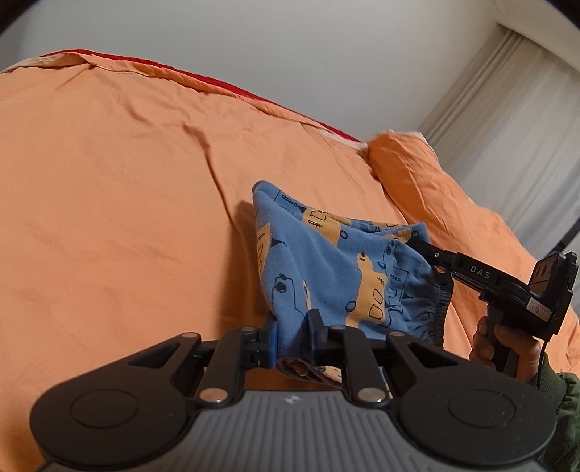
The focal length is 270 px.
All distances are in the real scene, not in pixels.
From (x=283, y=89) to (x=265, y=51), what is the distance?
30.3cm

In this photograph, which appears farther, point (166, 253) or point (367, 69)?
point (367, 69)

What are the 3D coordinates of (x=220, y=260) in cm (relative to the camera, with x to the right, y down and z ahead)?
(-7.0, 1.0, 24.8)

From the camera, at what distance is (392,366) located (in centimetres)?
8.4

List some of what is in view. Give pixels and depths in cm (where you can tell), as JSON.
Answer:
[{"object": "orange bed cover", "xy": [109, 203], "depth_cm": 21.2}, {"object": "orange pillow", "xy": [428, 189], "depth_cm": 56.7}, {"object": "blue pants", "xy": [326, 269]}]

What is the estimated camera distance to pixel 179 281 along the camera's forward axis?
0.686 ft

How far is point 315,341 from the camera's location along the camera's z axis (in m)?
0.10

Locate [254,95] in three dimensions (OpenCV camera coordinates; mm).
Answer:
(-118, -451, 690)

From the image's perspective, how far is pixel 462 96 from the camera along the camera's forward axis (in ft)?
6.24

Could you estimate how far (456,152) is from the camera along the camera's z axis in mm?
2036

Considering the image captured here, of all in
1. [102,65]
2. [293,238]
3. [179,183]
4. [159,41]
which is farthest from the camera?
[159,41]

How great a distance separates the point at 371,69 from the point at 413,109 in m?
0.71

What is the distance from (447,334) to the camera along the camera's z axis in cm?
37.7

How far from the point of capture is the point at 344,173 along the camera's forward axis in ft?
1.98

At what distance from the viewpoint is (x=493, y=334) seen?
20.1cm

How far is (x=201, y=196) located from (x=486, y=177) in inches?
94.91

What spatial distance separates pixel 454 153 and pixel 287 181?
232.8 centimetres

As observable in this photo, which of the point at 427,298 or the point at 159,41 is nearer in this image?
the point at 427,298
